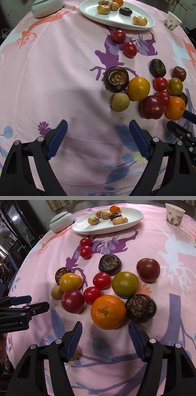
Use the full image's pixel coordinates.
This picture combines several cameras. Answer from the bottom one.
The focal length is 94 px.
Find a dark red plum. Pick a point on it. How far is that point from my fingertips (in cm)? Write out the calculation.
Where the fingertips would meet: pixel (106, 325), depth ≈ 12.9 cm
Dark red plum: pixel (72, 301), depth ≈ 13.1 cm
Ahead = object depth − fingertip depth = 13.1 − 12.9 = 0.2 cm
Right of the fingertips ≈ -5.0 cm
Down from the fingertips ≈ -3.3 cm
Total distance = √(ahead² + right² + down²) = √(0.2² + (-5.0)² + (-3.3)²) = 6.0 cm
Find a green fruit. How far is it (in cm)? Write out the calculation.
Location: (125, 284)
Edges: (114, 277), (136, 292)
Apparent span = √((136 − 114)² + (292 − 277)²) = 27 px
Actual span ≈ 3.8 cm
Depth = focal length × actual span ÷ apparent span = 94 × 3.8 ÷ 27 = 13.2 cm
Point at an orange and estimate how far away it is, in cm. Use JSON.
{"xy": [108, 312], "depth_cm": 10.6}
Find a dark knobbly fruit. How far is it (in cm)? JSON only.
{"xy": [141, 308], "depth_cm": 11.5}
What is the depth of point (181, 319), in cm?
11.0
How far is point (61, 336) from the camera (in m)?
0.148
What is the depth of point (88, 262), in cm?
19.3
